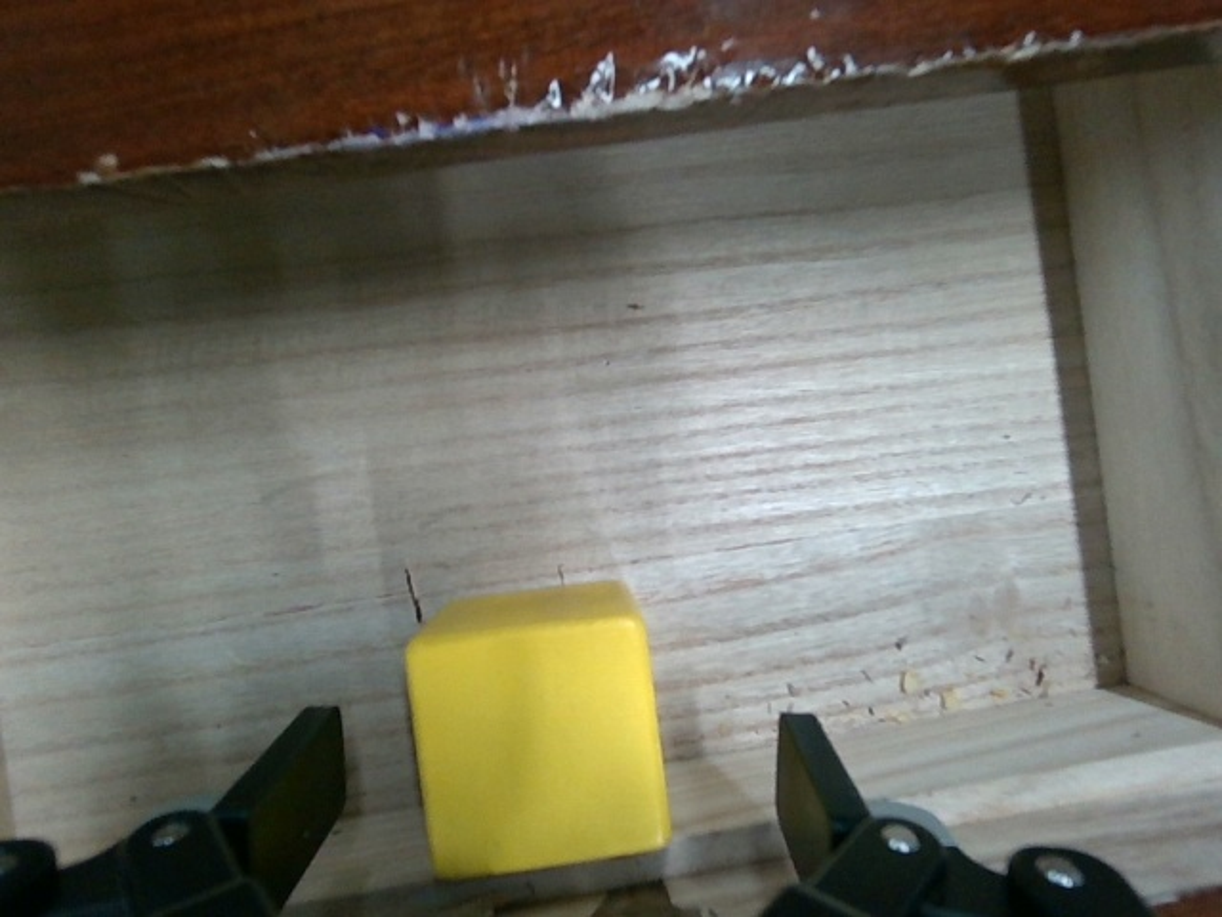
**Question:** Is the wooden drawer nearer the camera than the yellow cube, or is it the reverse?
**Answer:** The yellow cube

